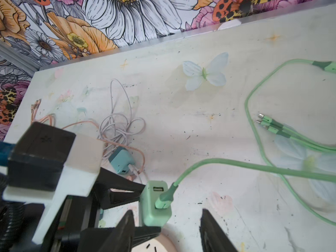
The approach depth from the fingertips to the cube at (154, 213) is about 0.03 m.
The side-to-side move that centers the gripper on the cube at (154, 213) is 0.01 m left.
